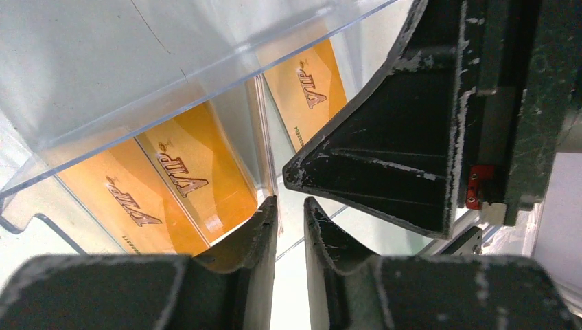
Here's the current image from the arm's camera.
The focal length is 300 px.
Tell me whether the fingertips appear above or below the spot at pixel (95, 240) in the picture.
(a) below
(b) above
b

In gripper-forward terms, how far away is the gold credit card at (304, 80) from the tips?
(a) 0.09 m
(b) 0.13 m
a

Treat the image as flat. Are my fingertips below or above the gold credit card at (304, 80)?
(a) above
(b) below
b

